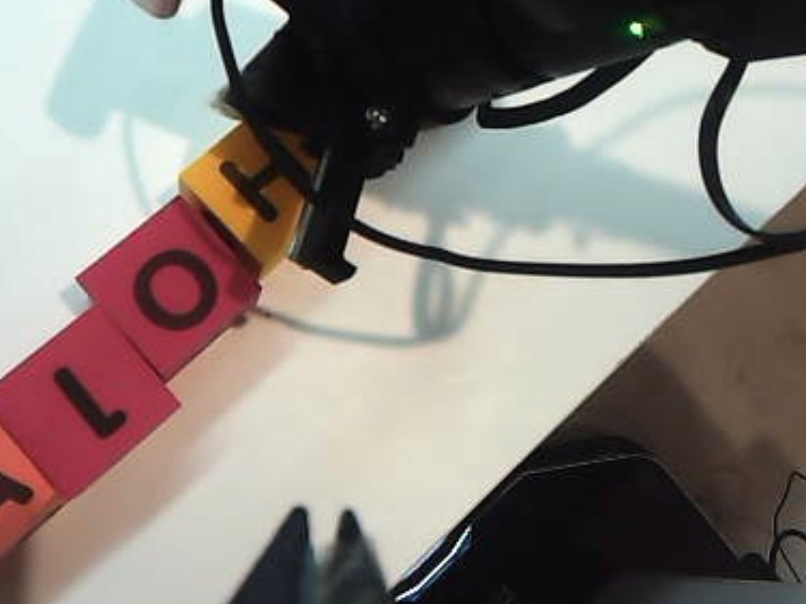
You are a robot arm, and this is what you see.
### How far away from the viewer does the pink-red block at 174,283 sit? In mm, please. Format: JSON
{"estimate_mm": 380}

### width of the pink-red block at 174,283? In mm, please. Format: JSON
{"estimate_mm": 51}

